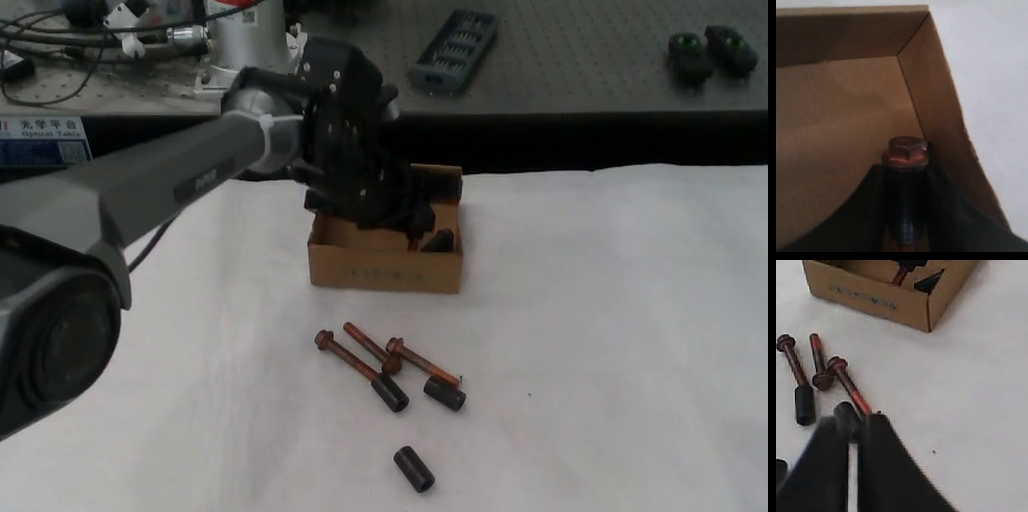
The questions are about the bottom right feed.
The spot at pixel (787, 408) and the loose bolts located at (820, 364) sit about 5.2cm from each other.
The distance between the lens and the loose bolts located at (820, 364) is 51.0cm.
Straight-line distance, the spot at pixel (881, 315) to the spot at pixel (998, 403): 14.8cm.
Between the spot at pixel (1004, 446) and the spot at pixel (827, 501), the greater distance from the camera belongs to the spot at pixel (1004, 446).
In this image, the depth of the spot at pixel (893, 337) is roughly 53.6cm.
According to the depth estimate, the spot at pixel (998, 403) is 47.8cm from the camera.
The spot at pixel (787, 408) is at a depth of 49.2cm.
